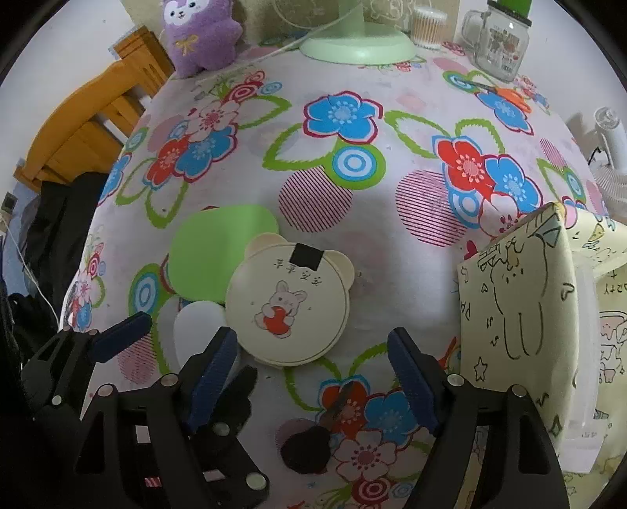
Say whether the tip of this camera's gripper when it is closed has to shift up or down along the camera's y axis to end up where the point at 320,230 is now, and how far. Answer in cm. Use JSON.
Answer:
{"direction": "up", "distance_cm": 6.2}

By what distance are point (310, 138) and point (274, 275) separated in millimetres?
129

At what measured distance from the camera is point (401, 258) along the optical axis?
151mm

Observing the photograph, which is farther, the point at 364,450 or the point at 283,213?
the point at 283,213

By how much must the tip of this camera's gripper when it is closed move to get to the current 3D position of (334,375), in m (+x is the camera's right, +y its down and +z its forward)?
(0.013, 0.030, 0.008)

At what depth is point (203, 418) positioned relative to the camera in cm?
6.7

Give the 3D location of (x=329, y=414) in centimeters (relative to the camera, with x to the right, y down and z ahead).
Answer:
(1.1, 9.1, 13.1)

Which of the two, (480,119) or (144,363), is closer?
(144,363)

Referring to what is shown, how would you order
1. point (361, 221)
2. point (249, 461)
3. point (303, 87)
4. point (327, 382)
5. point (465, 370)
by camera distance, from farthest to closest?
point (303, 87) > point (361, 221) > point (327, 382) > point (465, 370) > point (249, 461)

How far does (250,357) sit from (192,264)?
0.263 ft

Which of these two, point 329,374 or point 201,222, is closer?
point 329,374

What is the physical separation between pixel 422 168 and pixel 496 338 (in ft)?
0.461

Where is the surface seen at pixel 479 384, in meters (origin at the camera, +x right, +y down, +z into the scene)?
(0.086, 0.060, 0.091)

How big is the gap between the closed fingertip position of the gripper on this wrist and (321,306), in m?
0.018

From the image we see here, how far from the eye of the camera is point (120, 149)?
49.8 centimetres

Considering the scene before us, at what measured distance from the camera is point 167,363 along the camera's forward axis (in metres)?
0.153

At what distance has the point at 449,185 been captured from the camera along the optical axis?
16.0cm

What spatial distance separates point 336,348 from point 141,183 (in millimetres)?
264

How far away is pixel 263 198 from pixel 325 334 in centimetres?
11.1

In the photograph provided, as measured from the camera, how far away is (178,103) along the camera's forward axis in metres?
0.254

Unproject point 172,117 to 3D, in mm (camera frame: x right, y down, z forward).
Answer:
(-192, -208, 243)

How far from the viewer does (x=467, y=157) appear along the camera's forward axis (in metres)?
0.165

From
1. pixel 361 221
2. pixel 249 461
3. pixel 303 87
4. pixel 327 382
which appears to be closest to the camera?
pixel 249 461

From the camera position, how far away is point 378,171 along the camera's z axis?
171 millimetres

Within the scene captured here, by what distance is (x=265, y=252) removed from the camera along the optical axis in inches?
5.75

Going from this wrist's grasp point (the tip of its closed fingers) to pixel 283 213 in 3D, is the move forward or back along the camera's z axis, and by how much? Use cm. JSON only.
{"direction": "forward", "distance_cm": 4.2}

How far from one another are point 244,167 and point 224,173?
19 millimetres
